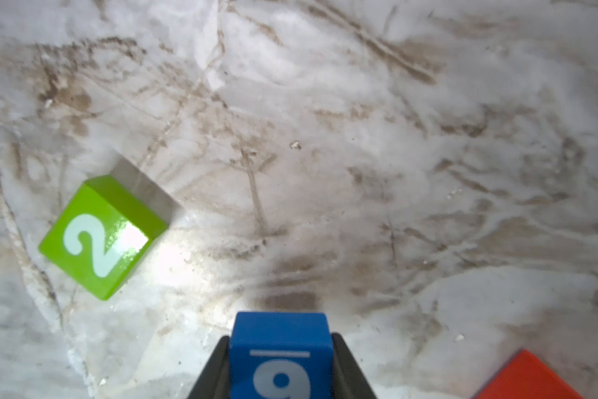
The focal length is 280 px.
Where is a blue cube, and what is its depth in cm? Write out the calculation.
Pixel: (279, 346)
Endpoints: (230, 370), (331, 372)
Span in pixels = √((331 - 230)² + (372 - 370)²) = 101 px
Physical span ≈ 2.9 cm
Depth = focal length × physical span / span in pixels = 280 × 2.9 / 101 = 8.0 cm
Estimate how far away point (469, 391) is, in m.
0.12
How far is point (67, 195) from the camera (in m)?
0.11
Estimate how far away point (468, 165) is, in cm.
10.8
